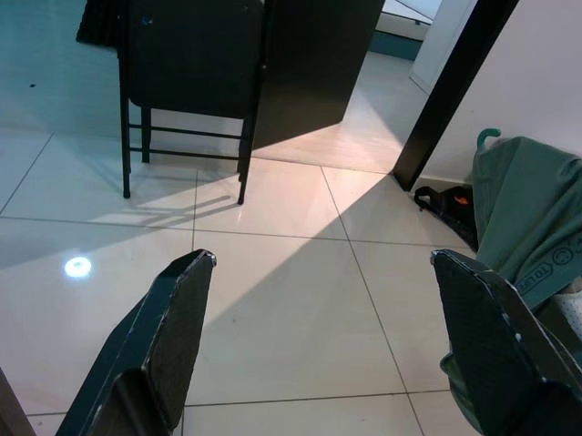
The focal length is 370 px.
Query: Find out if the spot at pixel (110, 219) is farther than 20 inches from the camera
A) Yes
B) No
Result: A) Yes
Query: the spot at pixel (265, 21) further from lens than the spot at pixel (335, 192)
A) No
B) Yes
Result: A) No
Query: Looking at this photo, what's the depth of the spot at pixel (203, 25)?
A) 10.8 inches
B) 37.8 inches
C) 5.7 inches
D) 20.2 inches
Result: B) 37.8 inches
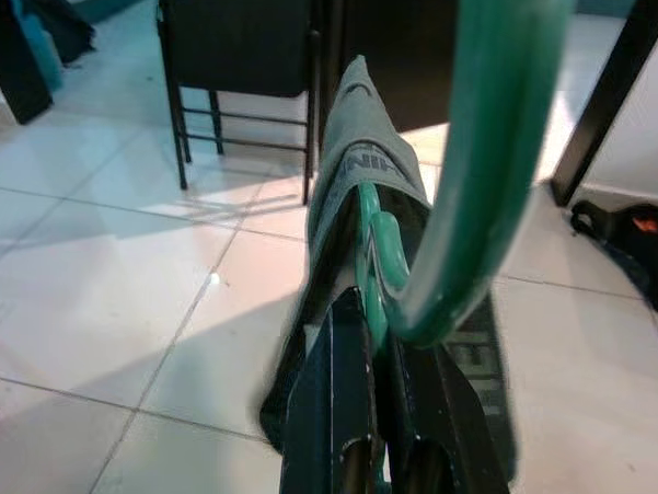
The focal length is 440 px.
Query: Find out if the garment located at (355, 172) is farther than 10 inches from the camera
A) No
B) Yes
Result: A) No
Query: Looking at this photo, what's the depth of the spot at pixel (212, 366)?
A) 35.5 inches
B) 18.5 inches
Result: A) 35.5 inches
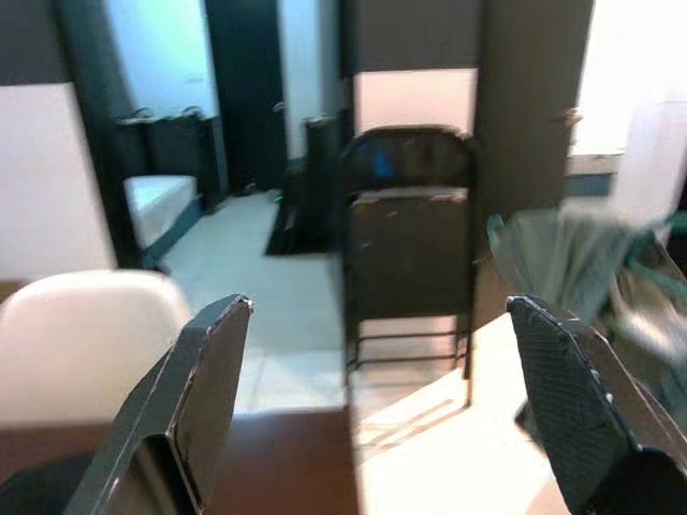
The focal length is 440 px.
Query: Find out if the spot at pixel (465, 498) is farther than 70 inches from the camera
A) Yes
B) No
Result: B) No
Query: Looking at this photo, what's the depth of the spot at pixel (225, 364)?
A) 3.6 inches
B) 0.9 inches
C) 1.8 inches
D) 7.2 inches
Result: A) 3.6 inches
